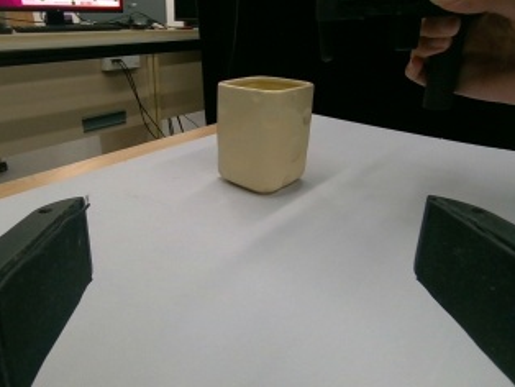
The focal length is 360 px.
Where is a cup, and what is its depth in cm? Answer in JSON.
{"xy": [264, 133], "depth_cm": 34.4}
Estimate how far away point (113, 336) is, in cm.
21.2
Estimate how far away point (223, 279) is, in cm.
25.9
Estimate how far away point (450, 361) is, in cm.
19.5
